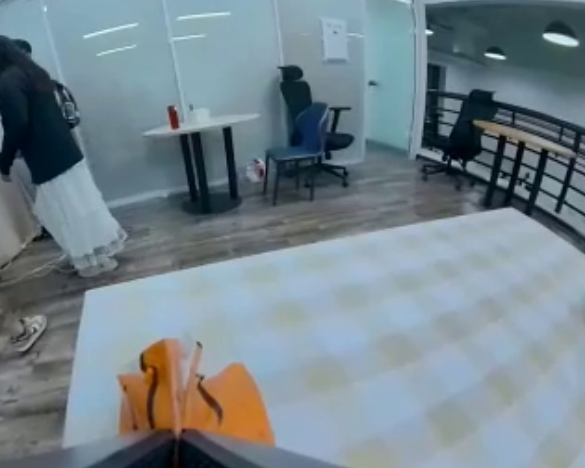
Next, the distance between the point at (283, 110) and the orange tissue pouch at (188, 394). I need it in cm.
342 centimeters

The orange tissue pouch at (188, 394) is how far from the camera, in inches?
4 inches

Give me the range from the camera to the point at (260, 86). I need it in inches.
118 inches

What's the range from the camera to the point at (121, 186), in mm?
2624 millimeters

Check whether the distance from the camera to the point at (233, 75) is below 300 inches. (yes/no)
yes

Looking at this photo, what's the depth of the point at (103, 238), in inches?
58 inches

